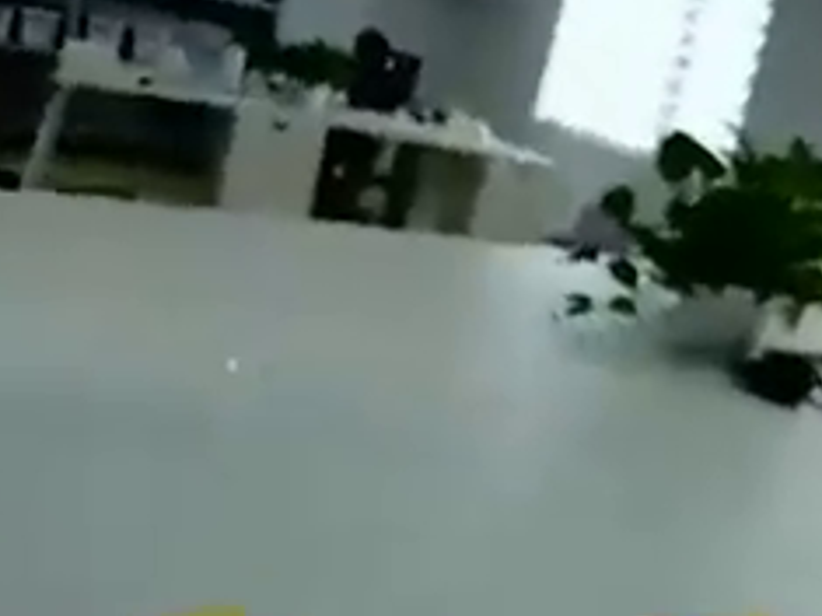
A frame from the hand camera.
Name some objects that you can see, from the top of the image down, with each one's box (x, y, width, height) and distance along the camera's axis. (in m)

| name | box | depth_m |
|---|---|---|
| green potted plant | [248, 38, 109, 56] | 3.702 |
| white desk | [21, 56, 542, 186] | 4.015 |

